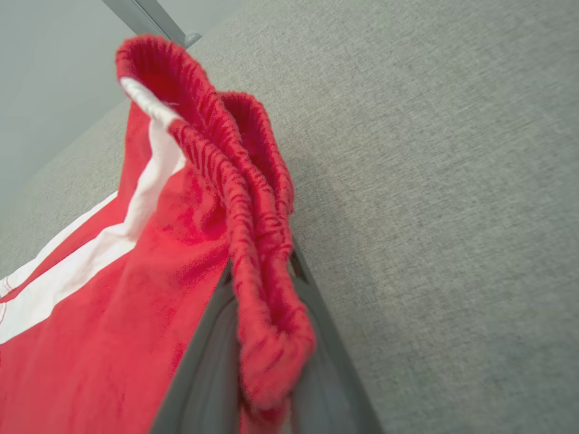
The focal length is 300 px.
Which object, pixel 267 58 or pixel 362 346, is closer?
pixel 362 346

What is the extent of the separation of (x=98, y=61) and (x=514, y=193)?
0.666m

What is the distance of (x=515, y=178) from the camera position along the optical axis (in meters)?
0.120

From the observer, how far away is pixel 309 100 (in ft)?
0.575

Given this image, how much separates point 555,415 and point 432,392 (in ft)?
0.113

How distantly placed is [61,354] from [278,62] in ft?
0.777

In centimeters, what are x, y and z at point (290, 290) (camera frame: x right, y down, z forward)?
(0.0, 1.8, 7.3)

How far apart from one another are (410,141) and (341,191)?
0.037 metres

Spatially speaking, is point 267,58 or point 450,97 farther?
point 267,58

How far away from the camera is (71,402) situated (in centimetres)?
14.6

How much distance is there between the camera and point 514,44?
14.0cm

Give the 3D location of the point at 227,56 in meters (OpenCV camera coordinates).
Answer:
(-0.051, -0.132, 0.238)

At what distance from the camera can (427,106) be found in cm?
14.4

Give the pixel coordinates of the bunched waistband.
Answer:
(254, 254)

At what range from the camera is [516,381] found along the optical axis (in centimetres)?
10.0

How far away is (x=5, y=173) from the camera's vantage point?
0.639 metres

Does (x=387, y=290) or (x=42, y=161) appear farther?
(x=42, y=161)

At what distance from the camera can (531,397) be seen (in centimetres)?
9.8
